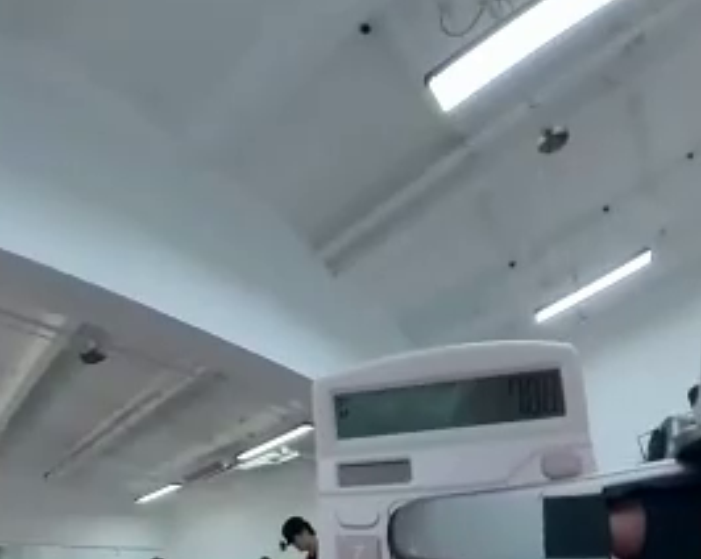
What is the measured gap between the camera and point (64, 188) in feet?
4.142

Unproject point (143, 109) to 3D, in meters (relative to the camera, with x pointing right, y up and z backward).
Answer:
(-1.063, 1.042, -2.113)

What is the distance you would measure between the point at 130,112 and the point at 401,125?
1669 millimetres

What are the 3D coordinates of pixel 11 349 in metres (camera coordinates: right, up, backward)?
(-2.965, -0.443, -2.671)

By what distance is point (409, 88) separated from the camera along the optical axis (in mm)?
2662

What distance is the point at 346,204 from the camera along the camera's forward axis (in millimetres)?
3116

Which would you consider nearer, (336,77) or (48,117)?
(48,117)

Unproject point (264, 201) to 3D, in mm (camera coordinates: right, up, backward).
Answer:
(-562, 552, -2848)

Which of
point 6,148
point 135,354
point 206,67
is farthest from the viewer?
point 135,354

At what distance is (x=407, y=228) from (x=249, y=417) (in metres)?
2.992

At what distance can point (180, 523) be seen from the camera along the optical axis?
4.490 m

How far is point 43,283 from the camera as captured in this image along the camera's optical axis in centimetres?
99.0

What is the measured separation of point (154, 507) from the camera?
4.462 metres

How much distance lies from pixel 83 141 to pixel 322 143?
59.87 inches

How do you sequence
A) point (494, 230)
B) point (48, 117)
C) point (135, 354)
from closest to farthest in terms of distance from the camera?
1. point (48, 117)
2. point (135, 354)
3. point (494, 230)

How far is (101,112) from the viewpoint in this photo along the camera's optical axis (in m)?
1.833

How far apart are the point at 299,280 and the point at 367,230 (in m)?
0.761

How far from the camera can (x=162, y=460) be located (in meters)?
4.698

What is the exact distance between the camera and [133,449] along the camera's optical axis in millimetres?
4310

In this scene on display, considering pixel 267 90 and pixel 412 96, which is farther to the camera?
pixel 412 96

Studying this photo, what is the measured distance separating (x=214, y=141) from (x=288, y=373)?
1.501 m

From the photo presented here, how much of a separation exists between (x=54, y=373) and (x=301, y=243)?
2.648 metres
